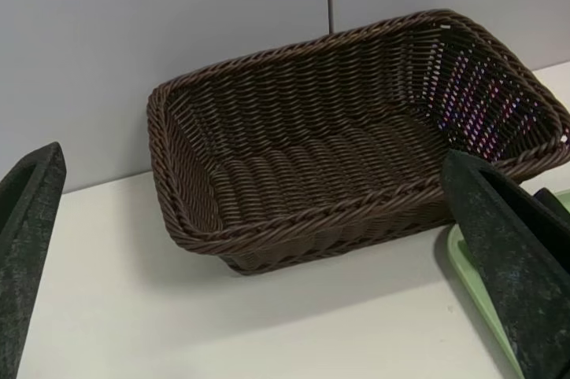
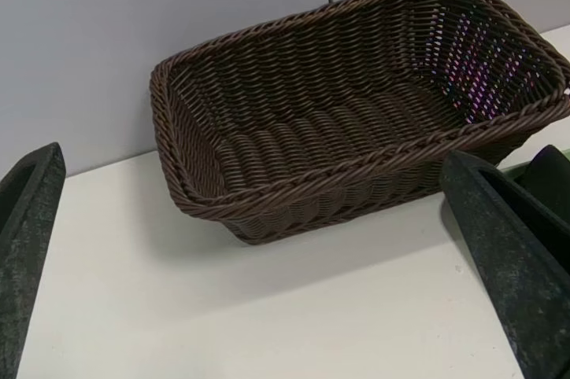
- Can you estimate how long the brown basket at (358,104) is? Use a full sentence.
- At its longest, the brown basket at (358,104) measures roughly 11.7in.
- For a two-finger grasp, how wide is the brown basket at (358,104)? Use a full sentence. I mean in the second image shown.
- The physical width of the brown basket at (358,104) comes out to 7.7in.
